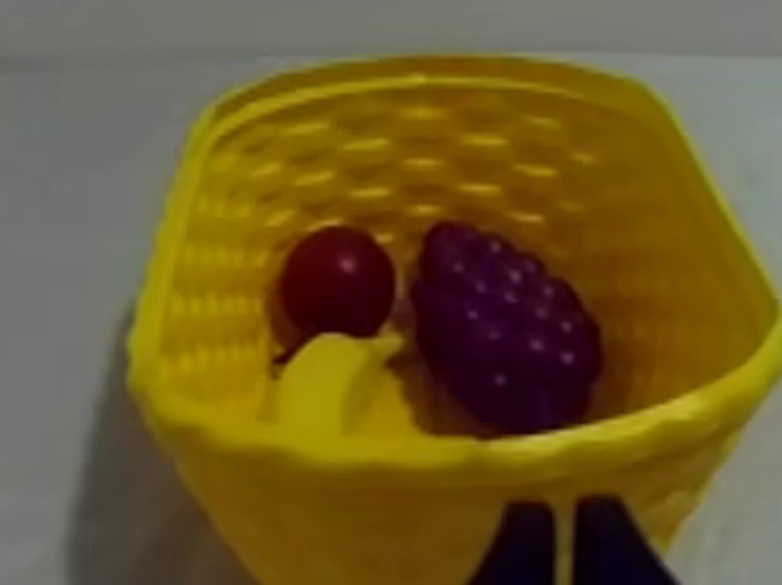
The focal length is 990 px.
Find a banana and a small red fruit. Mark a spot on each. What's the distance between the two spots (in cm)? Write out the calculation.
Banana: at (338, 384), depth ≈ 37.0 cm
Small red fruit: at (338, 282), depth ≈ 39.6 cm
Difference across the image ≈ 4.0 cm
Depth difference = 39.6 − 37.0 = 2.6 cm
Distance = √(difference across the image² + depth difference²) = √(4.0² + 2.6²) = 4.8 cm
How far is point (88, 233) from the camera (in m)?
0.499
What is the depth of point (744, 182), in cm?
54.4
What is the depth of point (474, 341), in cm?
36.5
